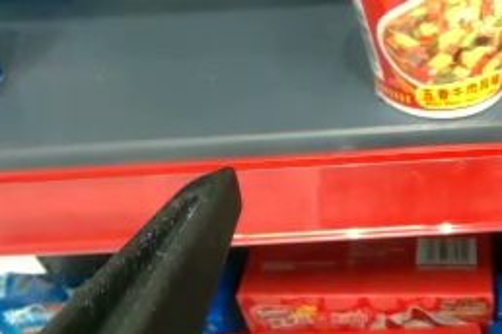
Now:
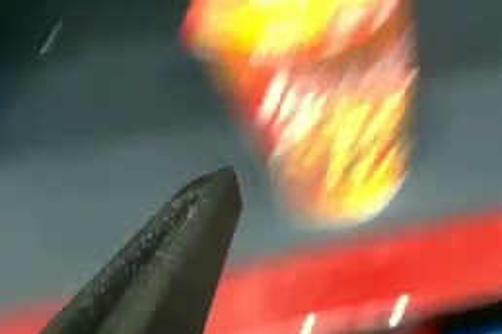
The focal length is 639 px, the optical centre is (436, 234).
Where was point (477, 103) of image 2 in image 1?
out of view
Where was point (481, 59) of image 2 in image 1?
out of view
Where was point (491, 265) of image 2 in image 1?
out of view
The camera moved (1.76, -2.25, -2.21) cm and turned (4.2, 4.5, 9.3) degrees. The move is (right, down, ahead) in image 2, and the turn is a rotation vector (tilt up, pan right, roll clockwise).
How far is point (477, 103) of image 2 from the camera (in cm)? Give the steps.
In image 1: out of view, so can't triangulate
Estimated depth ~ 38.7 cm
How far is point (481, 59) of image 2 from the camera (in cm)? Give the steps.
In image 1: out of view, so can't triangulate
Estimated depth ~ 42.5 cm
